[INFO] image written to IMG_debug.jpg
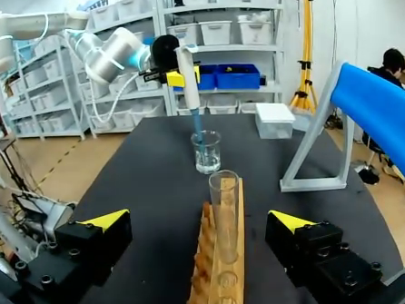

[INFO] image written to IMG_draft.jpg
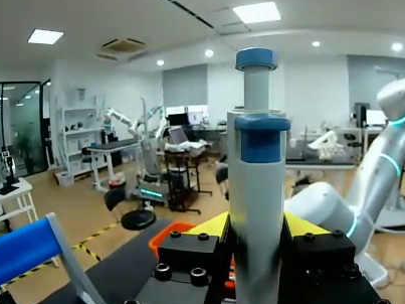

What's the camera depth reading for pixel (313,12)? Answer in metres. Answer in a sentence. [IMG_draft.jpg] It's about 2.292 metres away.
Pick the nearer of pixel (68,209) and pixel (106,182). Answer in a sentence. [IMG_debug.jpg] Pretty sure it's pixel (106,182).
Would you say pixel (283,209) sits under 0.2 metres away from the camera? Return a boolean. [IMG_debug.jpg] False
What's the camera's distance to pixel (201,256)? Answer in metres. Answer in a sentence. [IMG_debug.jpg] That's 0.262 metres.
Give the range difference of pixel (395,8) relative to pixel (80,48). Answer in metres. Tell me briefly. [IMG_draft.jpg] Just about -1.980 metres.
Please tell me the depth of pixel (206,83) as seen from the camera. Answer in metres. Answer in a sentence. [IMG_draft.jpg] I'd say 5.563 metres.
